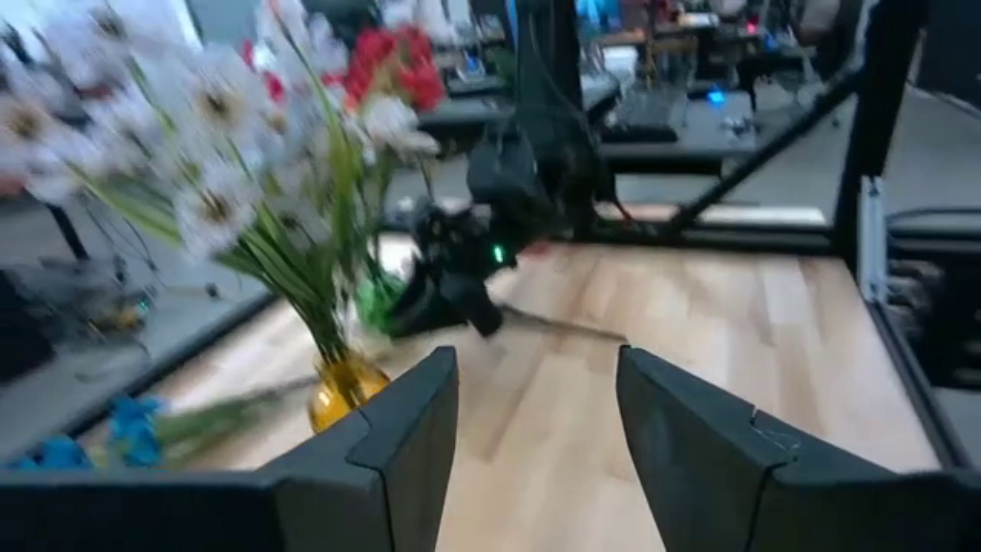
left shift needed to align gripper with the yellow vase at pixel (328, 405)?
yes
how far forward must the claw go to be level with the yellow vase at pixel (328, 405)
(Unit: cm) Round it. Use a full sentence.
The axial distance from the jaws to the yellow vase at pixel (328, 405) is 19 centimeters.
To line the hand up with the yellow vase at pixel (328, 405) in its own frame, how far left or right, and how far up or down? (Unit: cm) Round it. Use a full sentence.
In the tool frame, pointing the fingers straight at the yellow vase at pixel (328, 405) calls for a shift of 12 centimeters to the left and 14 centimeters down.
